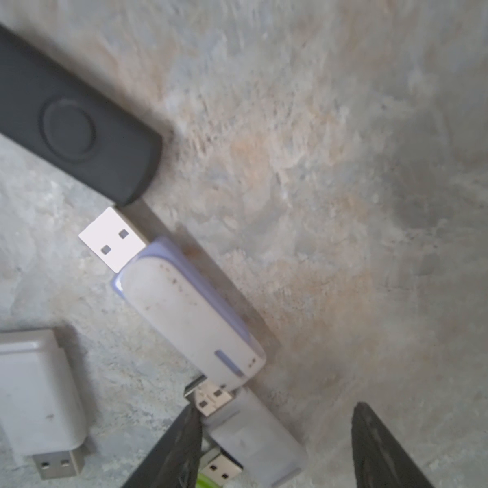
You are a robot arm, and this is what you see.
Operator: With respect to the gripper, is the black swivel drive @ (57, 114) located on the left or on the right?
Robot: Left for the black swivel drive @ (57, 114).
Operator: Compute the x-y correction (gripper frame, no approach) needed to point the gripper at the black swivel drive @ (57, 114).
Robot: Move 0.050 m left and 0.087 m up.
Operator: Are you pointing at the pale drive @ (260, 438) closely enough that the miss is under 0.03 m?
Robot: yep
